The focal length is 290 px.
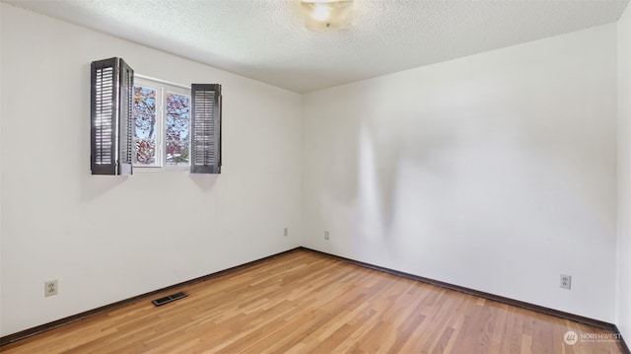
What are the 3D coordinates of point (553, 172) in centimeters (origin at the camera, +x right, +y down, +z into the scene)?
(210, -4, 252)

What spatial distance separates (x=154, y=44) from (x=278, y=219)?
260 cm

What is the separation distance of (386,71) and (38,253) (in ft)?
12.3

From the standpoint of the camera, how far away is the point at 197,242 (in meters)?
3.24

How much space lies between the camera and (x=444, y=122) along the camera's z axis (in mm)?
3135

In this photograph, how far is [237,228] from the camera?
365 centimetres

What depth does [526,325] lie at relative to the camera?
2361mm

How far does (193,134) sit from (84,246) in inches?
56.2

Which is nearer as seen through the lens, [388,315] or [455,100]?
[388,315]

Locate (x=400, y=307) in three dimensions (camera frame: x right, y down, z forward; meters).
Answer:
(0.80, 1.22, 2.69)

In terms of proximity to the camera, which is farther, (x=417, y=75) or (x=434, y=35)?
(x=417, y=75)

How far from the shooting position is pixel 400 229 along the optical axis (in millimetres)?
3461

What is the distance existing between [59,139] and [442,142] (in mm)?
3561

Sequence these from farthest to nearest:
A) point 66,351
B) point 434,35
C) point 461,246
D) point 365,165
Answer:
point 365,165 > point 461,246 > point 434,35 > point 66,351

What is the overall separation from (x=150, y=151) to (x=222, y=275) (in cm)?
164

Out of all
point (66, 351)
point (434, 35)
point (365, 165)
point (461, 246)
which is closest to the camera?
point (66, 351)

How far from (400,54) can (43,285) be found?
3733mm

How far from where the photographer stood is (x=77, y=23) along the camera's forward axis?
2.35 m

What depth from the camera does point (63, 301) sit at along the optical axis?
232cm

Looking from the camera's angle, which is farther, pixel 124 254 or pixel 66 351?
pixel 124 254

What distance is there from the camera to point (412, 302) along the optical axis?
2.79 m

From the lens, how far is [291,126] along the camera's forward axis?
4391 mm

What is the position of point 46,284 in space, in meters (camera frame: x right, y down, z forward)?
(-2.11, 0.84, 2.24)
